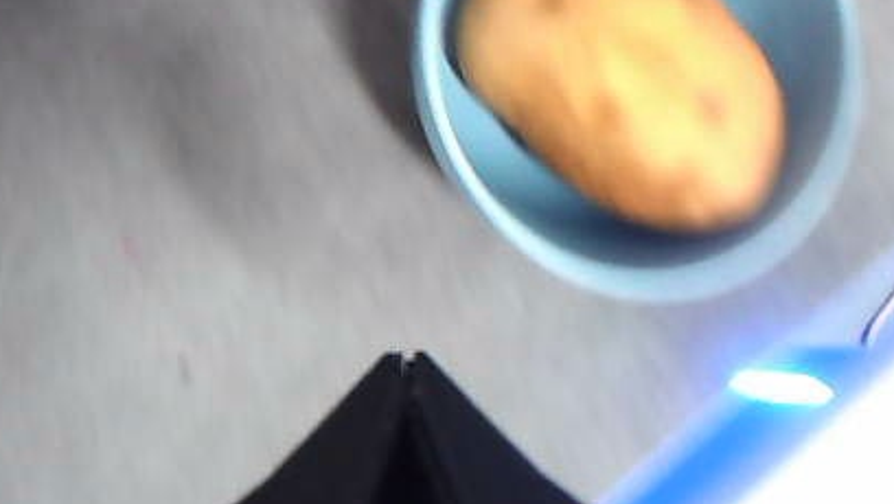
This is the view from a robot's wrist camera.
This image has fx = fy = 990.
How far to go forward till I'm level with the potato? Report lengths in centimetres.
approximately 14.2cm
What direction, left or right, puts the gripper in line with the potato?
right
